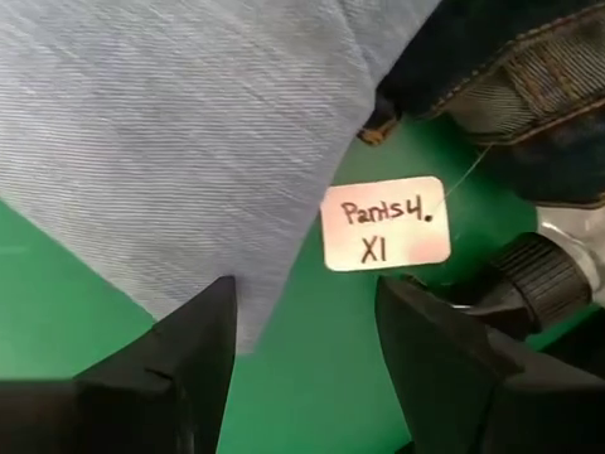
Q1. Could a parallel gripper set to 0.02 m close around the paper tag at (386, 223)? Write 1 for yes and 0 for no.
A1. 0

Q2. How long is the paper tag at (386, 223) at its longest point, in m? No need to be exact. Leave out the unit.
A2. 0.05

